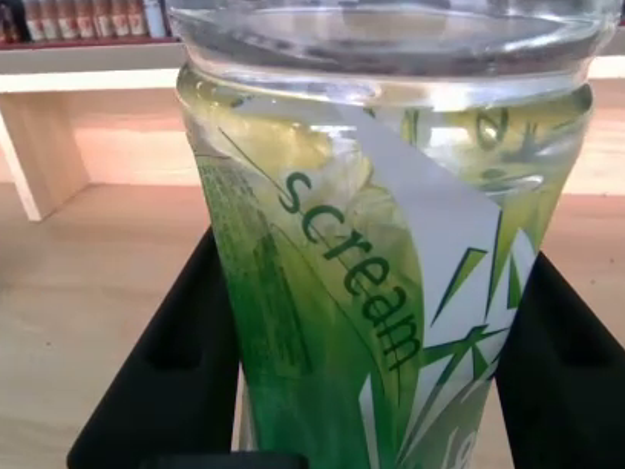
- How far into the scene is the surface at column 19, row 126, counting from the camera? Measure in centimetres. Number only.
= 56.1
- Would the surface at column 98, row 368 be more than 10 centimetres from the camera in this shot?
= Yes.
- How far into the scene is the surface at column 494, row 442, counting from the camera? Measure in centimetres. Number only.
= 28.0
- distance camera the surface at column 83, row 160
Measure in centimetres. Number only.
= 66.2
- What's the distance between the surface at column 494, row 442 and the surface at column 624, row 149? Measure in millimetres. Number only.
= 330
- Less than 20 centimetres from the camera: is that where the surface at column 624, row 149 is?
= No.
